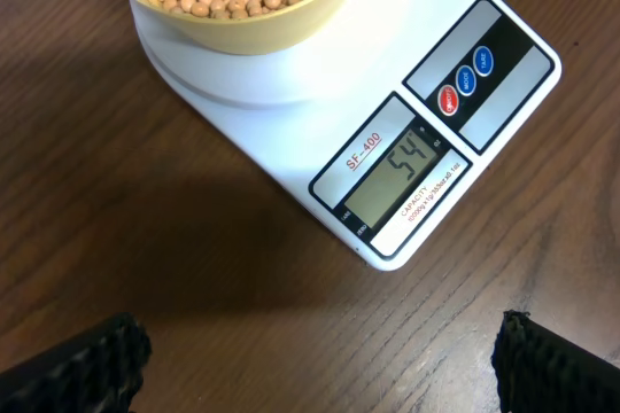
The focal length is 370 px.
How far across, left or right, is the scale at [373, 114] from the jaws?
=> 25 mm to the right.
In the gripper's own frame, what is the left/right and up/down move toward the display at [407, 161]?
=> 42 mm to the right, 10 mm up.
Up-down offset from the TCP line to the bowl at [266, 33], per the wrist camera?
=> 69 mm up.
Which side of the fingers is the bowl at [266, 33] on, and how far over?
=> 22 mm to the left.
Quick check: fingertips to the bowl at [266, 33], along the approach axis, how far?
=> Approx. 93 mm.
Robot, how far forward along the tool axis is the scale at [373, 114] from your fingertips?
=> Approx. 118 mm.
